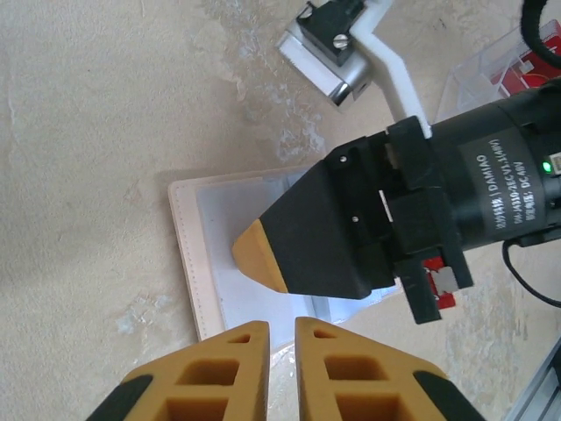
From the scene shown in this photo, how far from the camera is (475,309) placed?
1.031 ft

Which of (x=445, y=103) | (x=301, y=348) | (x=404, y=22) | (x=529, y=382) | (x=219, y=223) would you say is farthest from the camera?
(x=529, y=382)

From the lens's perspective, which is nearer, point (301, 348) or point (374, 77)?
point (301, 348)

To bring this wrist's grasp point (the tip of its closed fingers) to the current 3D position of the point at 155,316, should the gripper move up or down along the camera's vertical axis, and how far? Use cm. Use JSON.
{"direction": "down", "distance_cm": 1.9}

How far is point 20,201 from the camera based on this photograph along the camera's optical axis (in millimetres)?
145

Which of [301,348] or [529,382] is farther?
[529,382]

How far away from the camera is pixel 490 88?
0.304 meters

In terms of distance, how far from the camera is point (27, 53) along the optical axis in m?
0.152

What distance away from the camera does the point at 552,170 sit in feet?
0.383

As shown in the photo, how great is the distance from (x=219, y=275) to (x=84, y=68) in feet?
0.406

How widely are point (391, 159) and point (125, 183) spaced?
12.5 cm

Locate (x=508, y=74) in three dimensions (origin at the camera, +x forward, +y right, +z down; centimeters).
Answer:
(29.6, 20.3, -11.7)

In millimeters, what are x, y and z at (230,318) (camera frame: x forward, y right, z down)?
(189, -25, 61)

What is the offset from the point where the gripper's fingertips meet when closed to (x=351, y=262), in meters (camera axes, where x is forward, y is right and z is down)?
(0.047, 0.030, -0.012)

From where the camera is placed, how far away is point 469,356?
302 mm

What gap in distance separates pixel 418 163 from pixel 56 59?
0.165m

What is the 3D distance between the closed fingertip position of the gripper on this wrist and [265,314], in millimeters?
110

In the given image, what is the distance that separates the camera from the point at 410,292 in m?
0.116

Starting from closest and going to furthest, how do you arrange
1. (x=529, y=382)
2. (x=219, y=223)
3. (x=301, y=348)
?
(x=301, y=348) < (x=219, y=223) < (x=529, y=382)

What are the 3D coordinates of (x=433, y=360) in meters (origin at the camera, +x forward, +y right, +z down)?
(0.276, 0.128, 0.124)

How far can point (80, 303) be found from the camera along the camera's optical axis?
0.502 ft

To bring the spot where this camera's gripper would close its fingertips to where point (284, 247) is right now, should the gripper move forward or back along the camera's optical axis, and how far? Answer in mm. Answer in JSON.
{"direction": "forward", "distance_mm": 55}

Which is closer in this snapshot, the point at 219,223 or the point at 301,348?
the point at 301,348

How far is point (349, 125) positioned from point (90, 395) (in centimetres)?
22.3

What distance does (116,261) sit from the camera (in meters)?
0.162

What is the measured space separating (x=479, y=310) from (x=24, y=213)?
358 millimetres

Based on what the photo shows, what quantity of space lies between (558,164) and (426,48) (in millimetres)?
244
